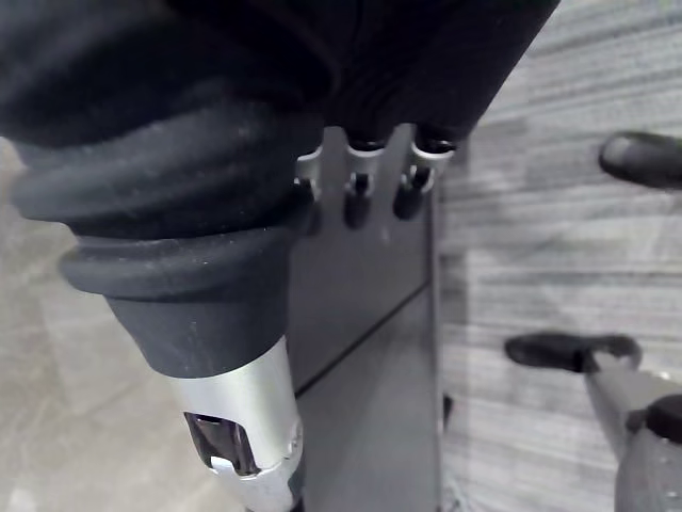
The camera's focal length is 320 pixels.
the spot at pixel (456, 434) further from lens than the spot at pixel (295, 201) Yes
What's the distance to the spot at pixel (547, 124) from the camera position? Use a full sentence. The spot at pixel (547, 124) lies at roughly 523 mm from the camera.
When you look at this photo, can you tell me which of the two, the spot at pixel (658, 25) or the spot at pixel (36, 341), is positioned farther away from the camera that took it? Use a full sentence. Between the spot at pixel (658, 25) and the spot at pixel (36, 341), the one lying at greater depth is the spot at pixel (658, 25).
In this picture, how far from the camera is the spot at pixel (525, 179)? Tell me briefly. The depth of the spot at pixel (525, 179) is 553 mm.
Guess how far the spot at pixel (501, 464) is from the lens. Use a full sentence. From where the picture was taken, the spot at pixel (501, 464) is about 684 mm away.
